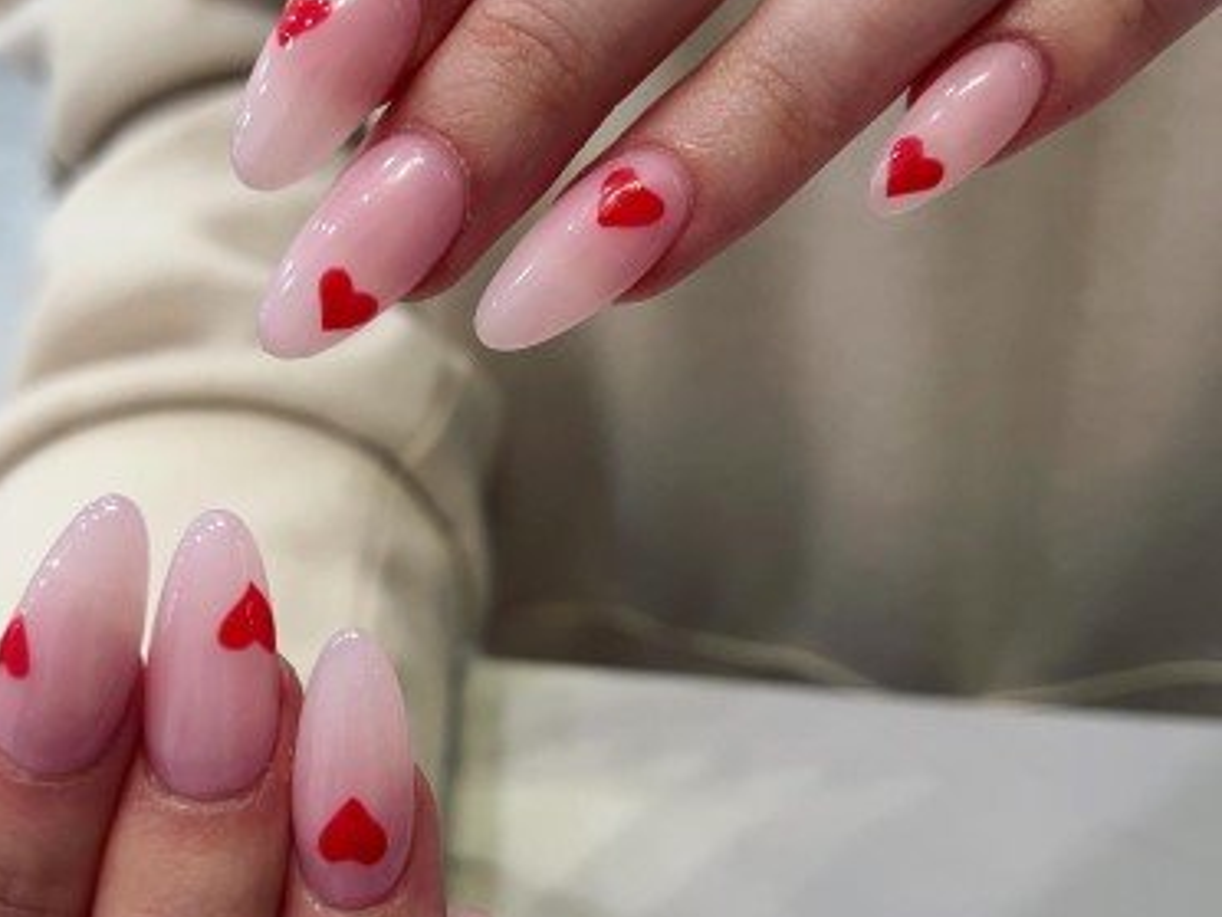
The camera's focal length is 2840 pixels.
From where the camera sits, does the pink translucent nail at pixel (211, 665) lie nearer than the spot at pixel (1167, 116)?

Yes

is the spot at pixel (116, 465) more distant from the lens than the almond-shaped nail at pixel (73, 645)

Yes

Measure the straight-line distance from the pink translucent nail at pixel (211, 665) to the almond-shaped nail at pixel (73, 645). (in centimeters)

1.2

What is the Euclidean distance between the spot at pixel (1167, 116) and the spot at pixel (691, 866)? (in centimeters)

10.3

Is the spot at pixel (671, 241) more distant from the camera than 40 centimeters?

No

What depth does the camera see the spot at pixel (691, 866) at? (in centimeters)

30.6

